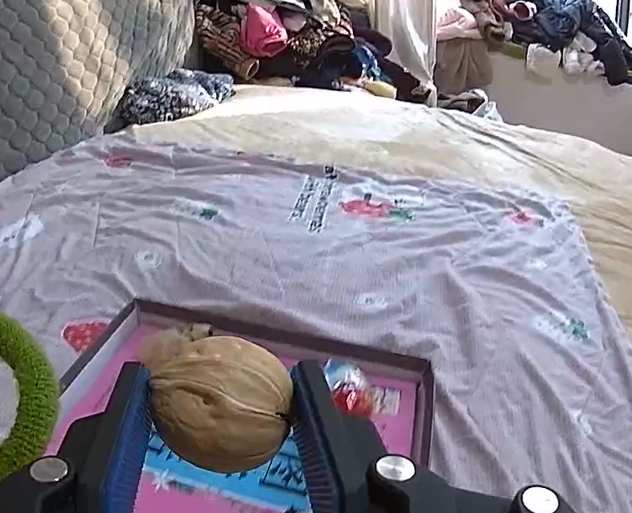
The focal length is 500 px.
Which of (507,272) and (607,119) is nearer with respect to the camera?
(507,272)

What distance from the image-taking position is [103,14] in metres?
1.102

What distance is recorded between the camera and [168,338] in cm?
41.3

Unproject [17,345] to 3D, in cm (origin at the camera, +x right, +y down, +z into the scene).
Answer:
(-11.5, 3.6, 16.6)

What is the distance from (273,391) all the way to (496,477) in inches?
13.22

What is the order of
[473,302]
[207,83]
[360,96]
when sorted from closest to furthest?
[473,302], [207,83], [360,96]

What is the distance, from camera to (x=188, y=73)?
4.749ft

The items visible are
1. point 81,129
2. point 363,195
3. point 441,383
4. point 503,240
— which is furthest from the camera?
point 81,129

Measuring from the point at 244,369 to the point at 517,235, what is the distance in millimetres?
711

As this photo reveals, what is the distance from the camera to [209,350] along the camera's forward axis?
0.365ft

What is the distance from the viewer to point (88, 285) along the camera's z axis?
53.0 cm

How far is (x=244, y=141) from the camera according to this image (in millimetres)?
1077

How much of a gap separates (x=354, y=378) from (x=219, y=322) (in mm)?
157

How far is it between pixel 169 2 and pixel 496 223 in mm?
1252

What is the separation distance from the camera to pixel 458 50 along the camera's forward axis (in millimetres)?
2398

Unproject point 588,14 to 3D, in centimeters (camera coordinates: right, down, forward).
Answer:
(165.0, -135.4, 230.3)

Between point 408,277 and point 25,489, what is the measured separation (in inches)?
22.16

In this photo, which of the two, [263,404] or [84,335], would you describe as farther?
[84,335]

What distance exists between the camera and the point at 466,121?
4.628 ft

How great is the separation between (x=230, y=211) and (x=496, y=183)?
1.900 feet

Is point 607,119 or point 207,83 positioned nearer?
point 207,83

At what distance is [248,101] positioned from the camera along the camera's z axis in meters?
1.432

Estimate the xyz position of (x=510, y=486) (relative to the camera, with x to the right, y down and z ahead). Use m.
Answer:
(0.165, 0.183, 0.350)
